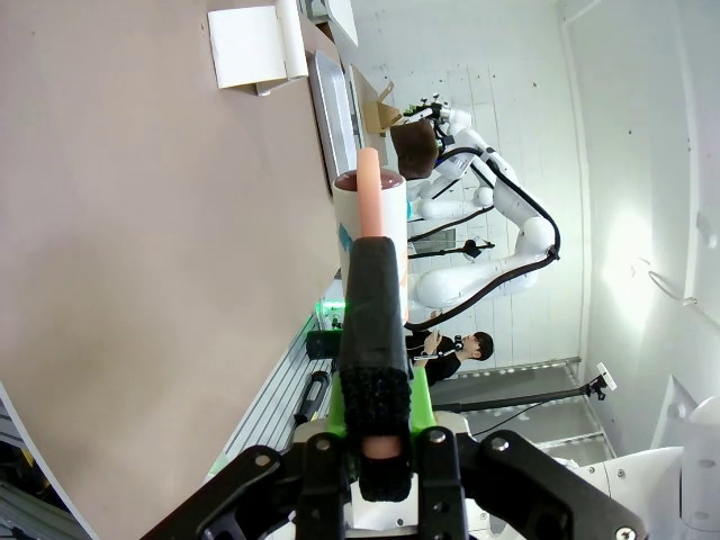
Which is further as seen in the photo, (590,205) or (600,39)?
(590,205)

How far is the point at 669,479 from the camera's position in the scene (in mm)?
299

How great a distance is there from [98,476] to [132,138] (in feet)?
0.822

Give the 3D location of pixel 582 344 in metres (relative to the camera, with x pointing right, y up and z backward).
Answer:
(2.594, -0.649, -4.433)

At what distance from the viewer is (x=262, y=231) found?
0.517 metres

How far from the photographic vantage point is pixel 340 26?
131.4cm

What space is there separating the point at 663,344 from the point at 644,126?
1688 millimetres

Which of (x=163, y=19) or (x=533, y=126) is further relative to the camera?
(x=533, y=126)

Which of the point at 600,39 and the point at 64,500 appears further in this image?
the point at 600,39

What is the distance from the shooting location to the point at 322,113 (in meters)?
0.830

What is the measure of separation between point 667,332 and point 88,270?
333.7 cm

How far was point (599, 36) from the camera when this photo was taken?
2.700 m

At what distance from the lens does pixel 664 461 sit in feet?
1.053

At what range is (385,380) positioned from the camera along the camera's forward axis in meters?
0.110

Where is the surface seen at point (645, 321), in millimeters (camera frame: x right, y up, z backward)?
(2315, -250, -2848)

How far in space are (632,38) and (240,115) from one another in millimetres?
3271

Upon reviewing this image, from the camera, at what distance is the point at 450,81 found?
150.49 inches
